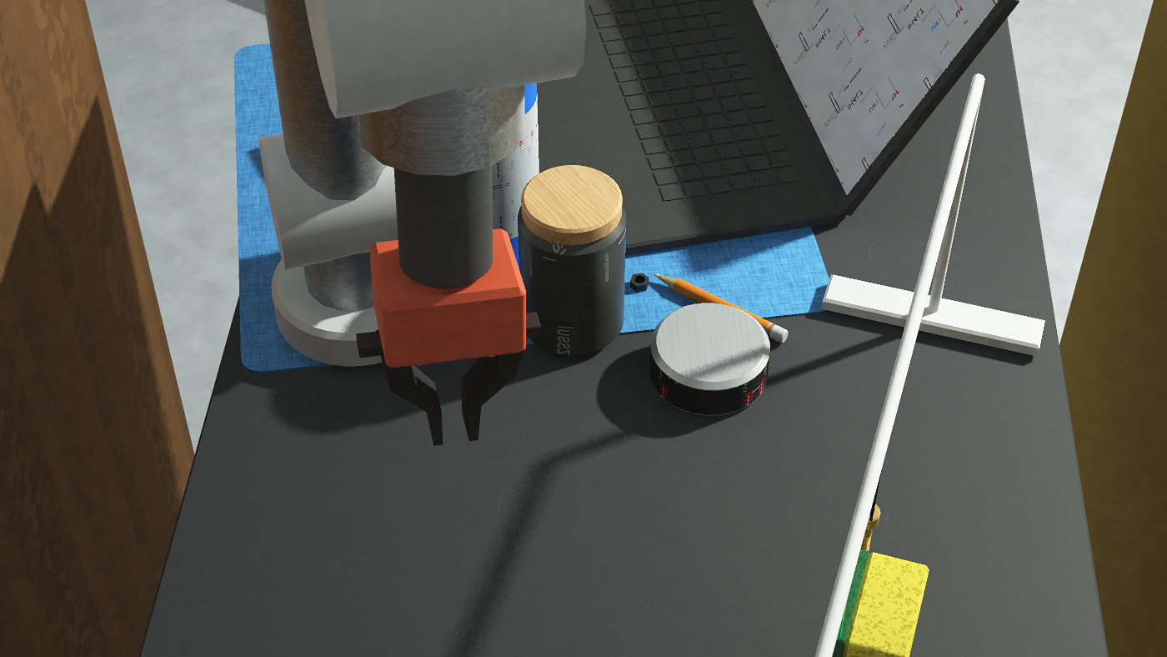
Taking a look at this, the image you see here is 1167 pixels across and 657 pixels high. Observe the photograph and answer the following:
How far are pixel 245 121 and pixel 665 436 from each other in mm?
481

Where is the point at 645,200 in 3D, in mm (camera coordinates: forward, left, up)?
(1424, -49, 100)

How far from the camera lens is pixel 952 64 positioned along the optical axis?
133.9cm

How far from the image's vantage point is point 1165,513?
1.57m

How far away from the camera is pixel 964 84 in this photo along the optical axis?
5.073ft

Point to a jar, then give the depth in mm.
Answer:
[573, 258], 1248 mm

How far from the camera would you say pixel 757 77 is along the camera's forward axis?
153.1 cm

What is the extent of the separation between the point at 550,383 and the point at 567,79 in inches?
13.05

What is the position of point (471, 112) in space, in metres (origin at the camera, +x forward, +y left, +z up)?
(0.741, 0.046, 0.088)

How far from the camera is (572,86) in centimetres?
152.3

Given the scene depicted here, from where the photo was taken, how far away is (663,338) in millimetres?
1292

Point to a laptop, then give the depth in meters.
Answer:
(753,106), 1.503 meters

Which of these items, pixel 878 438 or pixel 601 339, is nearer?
pixel 878 438

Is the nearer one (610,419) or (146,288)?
(610,419)

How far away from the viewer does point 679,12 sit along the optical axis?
1.59 metres

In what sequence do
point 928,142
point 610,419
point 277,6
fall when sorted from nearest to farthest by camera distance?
point 277,6 → point 610,419 → point 928,142

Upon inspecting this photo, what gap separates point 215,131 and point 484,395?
2.09 meters

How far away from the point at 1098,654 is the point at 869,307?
316 mm

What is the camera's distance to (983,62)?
5.143 ft
